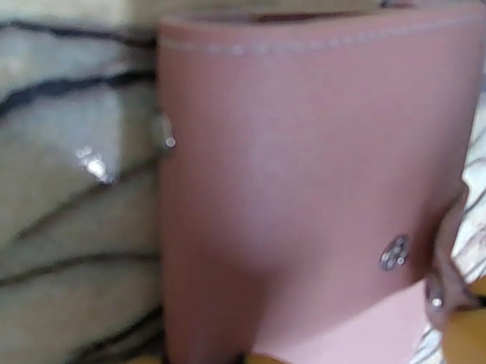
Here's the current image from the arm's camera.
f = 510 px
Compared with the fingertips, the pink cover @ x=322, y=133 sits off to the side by 1 inch to the right.
